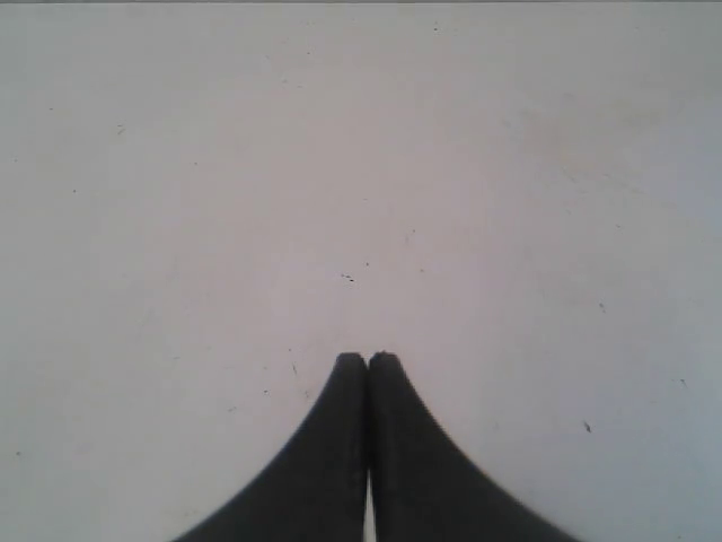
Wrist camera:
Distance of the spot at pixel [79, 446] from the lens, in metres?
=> about 0.248 metres
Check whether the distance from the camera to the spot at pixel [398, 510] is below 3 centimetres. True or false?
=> false
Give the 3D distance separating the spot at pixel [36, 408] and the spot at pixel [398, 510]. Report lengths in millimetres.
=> about 254 millimetres
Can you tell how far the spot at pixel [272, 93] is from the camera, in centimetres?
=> about 48.5 centimetres
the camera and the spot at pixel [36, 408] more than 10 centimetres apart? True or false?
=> true
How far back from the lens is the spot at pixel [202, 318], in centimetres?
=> about 29.7 centimetres
